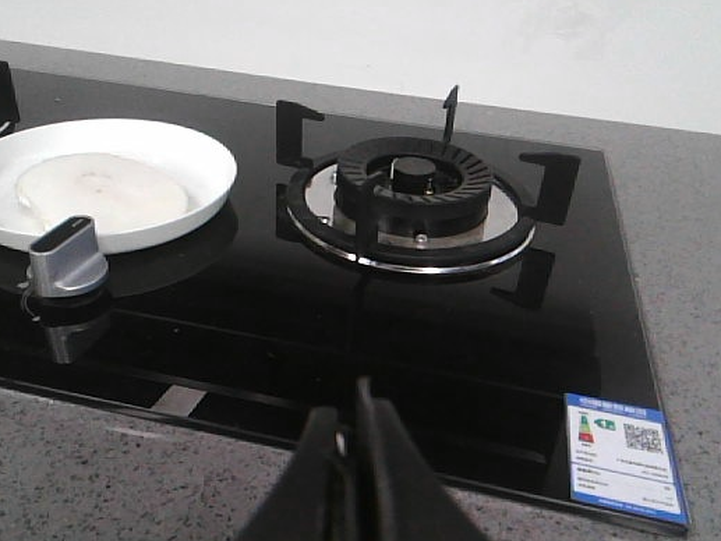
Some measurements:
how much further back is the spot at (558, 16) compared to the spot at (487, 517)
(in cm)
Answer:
about 39.5 cm
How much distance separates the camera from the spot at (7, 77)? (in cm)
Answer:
about 58.2 cm
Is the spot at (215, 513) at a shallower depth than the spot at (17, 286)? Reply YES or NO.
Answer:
YES
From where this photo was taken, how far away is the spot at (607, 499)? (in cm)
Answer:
about 28.9 cm
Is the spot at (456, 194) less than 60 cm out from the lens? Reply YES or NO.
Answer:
YES
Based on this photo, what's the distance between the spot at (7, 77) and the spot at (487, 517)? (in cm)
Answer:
about 53.2 cm
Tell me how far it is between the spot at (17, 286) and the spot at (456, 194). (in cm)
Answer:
about 27.2 cm
